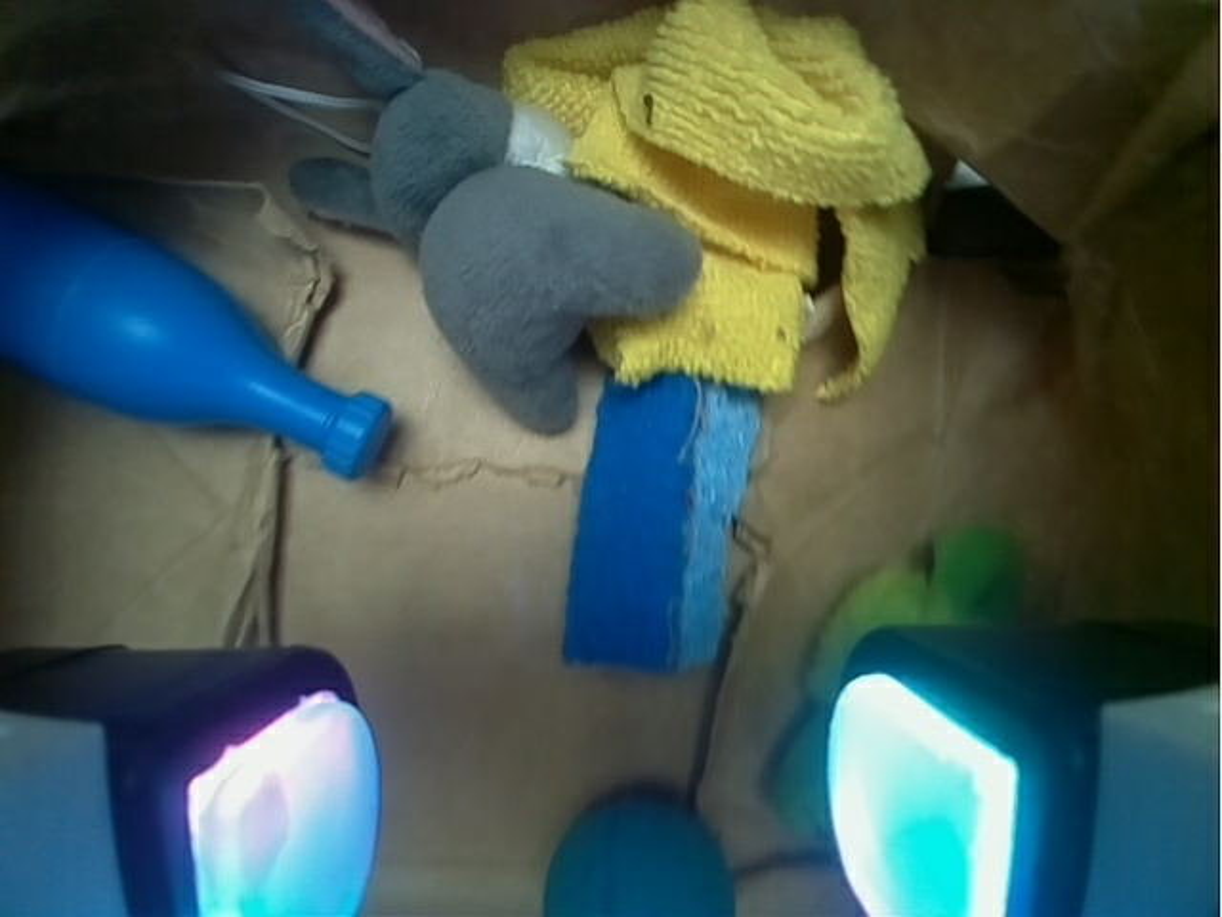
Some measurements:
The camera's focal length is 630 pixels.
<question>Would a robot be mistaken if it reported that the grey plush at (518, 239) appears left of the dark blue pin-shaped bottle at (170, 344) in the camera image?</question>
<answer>yes</answer>
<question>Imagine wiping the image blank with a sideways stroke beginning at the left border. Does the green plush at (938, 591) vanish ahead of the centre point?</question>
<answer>no</answer>
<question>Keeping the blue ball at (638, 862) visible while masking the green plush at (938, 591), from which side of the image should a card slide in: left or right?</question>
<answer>right</answer>
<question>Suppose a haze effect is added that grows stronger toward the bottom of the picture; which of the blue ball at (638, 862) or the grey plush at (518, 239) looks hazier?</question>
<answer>the blue ball</answer>
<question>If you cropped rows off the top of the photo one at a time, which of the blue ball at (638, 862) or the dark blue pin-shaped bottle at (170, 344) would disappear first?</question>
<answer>the dark blue pin-shaped bottle</answer>
